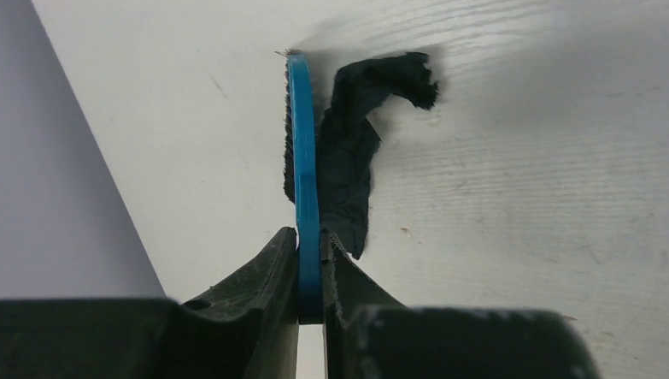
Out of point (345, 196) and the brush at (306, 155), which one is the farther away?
Point (345, 196).
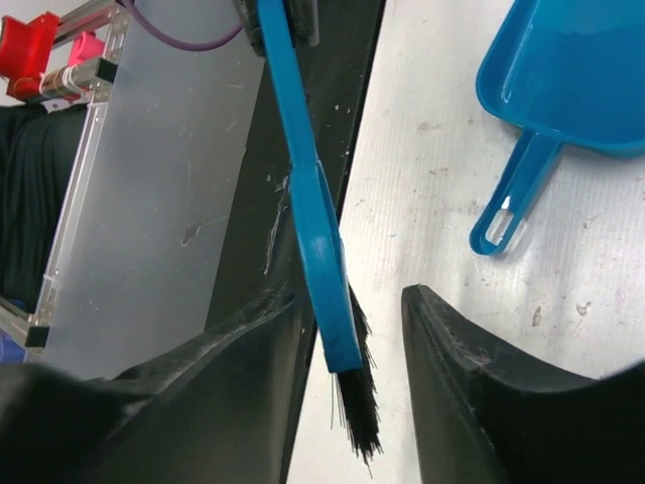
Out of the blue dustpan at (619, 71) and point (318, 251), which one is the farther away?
The blue dustpan at (619, 71).
